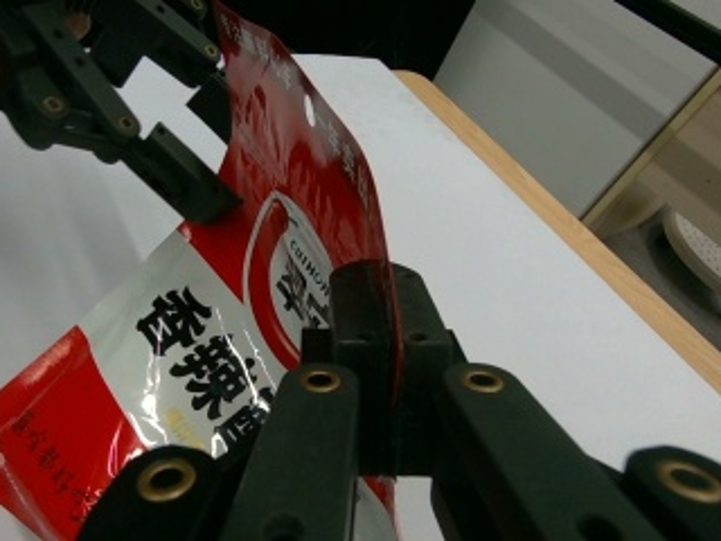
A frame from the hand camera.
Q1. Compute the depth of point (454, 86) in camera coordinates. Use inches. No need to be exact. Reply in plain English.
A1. The camera is separated from point (454, 86) by 65 in.

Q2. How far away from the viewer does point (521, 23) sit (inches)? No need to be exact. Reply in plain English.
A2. Relative to the camera, point (521, 23) sits at a depth of 56 in.

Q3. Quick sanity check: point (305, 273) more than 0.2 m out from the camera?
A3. No

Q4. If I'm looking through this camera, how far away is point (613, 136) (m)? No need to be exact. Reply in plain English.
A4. Relative to the camera, point (613, 136) sits at a depth of 1.35 m.

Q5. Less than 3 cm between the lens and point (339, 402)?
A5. No

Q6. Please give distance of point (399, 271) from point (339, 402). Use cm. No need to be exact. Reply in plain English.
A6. Taking depth into account, point (399, 271) and point (339, 402) are 5 cm apart.

